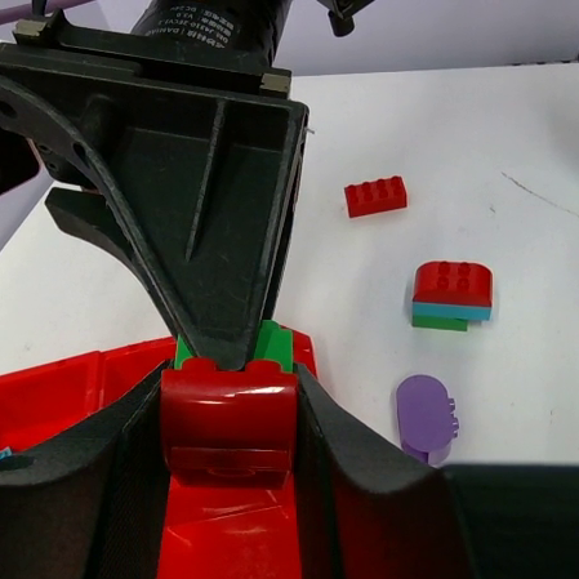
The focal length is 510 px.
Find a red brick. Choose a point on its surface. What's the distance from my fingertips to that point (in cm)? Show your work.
Where the fingertips would meet: pixel (233, 372), depth: about 14.9 cm
Red brick: pixel (230, 423), depth: about 11.7 cm
Ahead = object depth - fingertip depth = 11.7 - 14.9 = -3.2 cm
Right of the fingertips: about 0.0 cm
Down from the fingertips: about 0.8 cm
Straight-line distance = sqrt(ahead^2 + right^2 + down^2) = sqrt((-3.2)^2 + 0.0^2 + 0.8^2) = 3.3 cm
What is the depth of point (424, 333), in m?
0.455
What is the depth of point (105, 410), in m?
0.105
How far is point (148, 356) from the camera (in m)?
0.429
